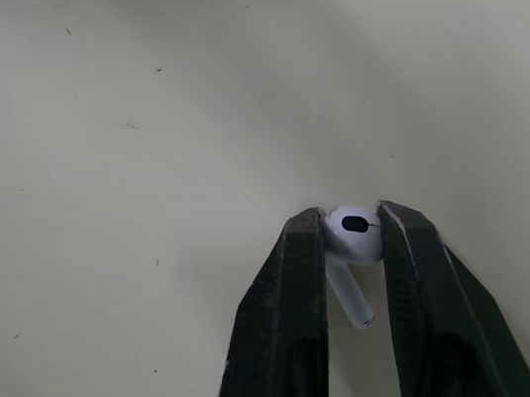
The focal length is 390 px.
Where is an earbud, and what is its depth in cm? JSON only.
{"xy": [355, 237], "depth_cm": 9.3}
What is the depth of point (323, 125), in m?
0.120
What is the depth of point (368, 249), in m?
0.092
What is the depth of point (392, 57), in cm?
12.2
